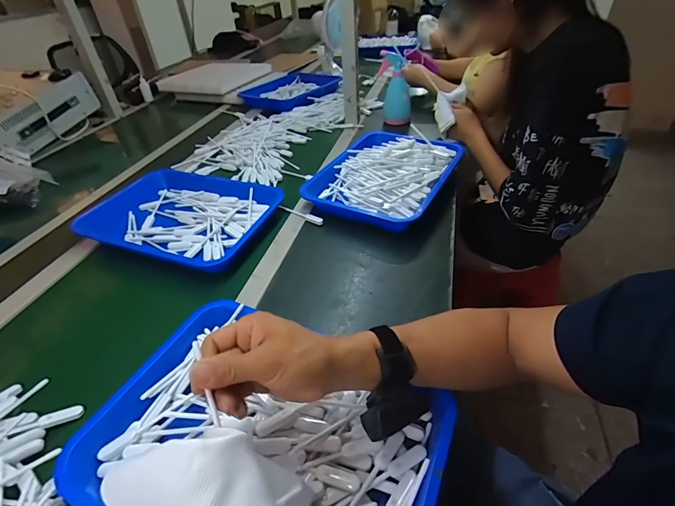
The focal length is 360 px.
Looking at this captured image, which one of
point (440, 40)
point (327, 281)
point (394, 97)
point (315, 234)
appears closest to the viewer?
point (327, 281)

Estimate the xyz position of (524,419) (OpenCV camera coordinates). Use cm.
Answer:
(57.9, 51.4, 110.7)

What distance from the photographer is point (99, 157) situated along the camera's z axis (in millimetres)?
1250

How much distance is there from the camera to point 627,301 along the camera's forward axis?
283 millimetres

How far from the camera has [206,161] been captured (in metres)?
0.98

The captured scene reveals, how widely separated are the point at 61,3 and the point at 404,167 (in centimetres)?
118.1

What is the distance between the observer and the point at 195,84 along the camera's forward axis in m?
1.34

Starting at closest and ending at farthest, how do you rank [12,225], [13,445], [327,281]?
1. [13,445]
2. [327,281]
3. [12,225]

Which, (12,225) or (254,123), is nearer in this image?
(12,225)

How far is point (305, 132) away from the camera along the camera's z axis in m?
1.10

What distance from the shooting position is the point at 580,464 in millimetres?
1019

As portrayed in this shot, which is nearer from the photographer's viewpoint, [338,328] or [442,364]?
[442,364]

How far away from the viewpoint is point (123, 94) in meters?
1.47

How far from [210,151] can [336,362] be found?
87.5 centimetres

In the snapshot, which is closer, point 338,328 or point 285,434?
point 285,434

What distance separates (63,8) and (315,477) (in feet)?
4.84

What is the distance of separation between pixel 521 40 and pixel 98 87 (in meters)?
1.34

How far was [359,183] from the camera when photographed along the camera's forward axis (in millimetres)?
758

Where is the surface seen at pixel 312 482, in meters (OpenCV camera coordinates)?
(-0.025, 0.224, 0.350)

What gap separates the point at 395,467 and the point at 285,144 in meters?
0.87

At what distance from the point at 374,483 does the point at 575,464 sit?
99.5 centimetres

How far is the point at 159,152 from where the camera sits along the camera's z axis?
100.8cm

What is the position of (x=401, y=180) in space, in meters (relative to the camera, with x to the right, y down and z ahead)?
(0.133, -0.152, 0.744)
